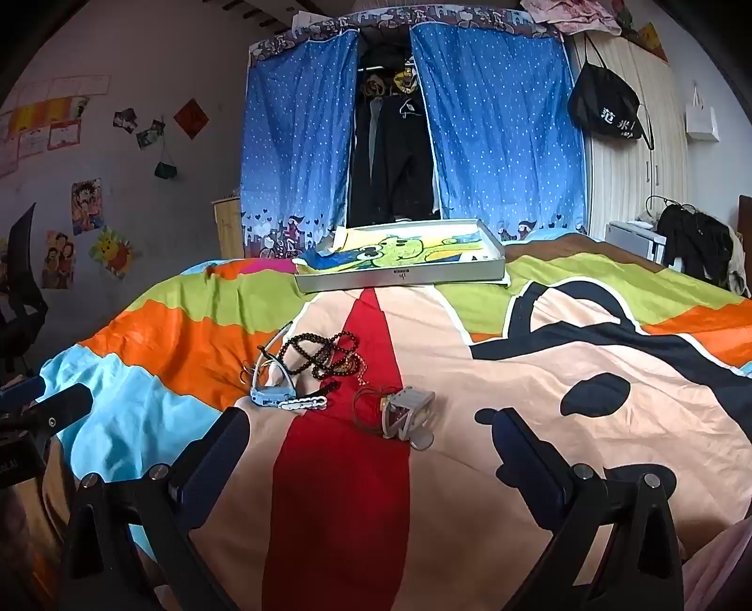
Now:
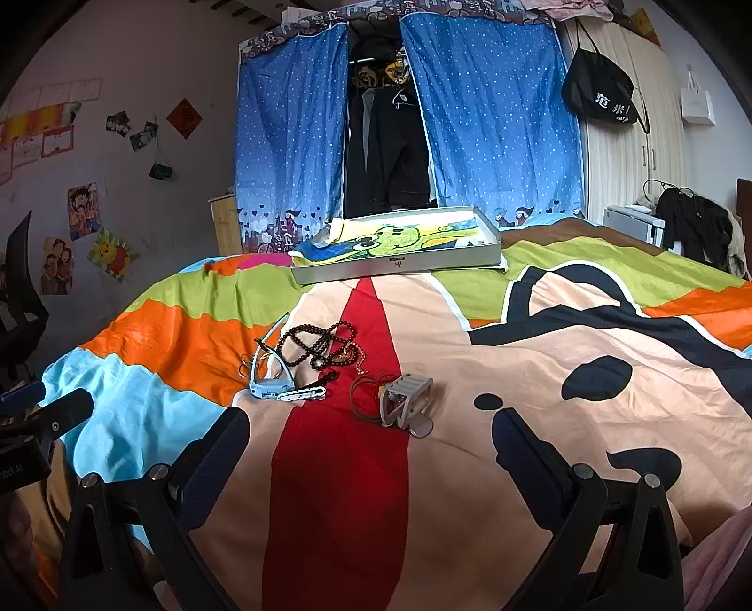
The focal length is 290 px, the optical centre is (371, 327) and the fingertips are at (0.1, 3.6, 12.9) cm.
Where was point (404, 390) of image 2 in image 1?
[406, 403]
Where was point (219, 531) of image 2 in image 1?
[220, 538]
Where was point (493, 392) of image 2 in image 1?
[493, 406]
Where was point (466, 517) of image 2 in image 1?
[465, 531]
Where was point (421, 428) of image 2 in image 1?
[422, 441]
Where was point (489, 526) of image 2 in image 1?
[486, 540]
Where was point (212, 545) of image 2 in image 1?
[213, 552]
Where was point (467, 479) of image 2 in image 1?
[466, 493]
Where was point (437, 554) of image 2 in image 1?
[436, 567]
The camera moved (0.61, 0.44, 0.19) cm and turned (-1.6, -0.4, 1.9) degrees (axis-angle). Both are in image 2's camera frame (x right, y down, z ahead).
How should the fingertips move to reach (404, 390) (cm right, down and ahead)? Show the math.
In image 1: (406, 403)
Lens distortion: small
With the camera's turn undone = (406, 403) rotated by (1.6, 0.4, -1.9) degrees = (410, 393)
Parallax in x = 410 − 404 = 6 px, too small to triangulate
Depth by eye ≈ 25.9 cm
Right of the camera ≈ 3.0 cm
Down from the camera ≈ 5.8 cm
Offset = (right, down, depth) − fingertips = (3.0, 5.8, 25.9) − (0.1, 3.6, 12.9) = (2.9, 2.2, 13.0) cm
Would the fingertips close on that exact spot? no
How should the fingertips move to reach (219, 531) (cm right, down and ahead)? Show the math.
In image 1: (220, 538)
Lens distortion: too large to triangulate
Depth by eye ≈ 14.9 cm
Right of the camera ≈ -11.1 cm
Down from the camera ≈ 14.9 cm
Offset = (right, down, depth) − fingertips = (-11.1, 14.9, 14.9) − (0.1, 3.6, 12.9) = (-11.2, 11.3, 2.0) cm
Would the fingertips close on that exact spot? no
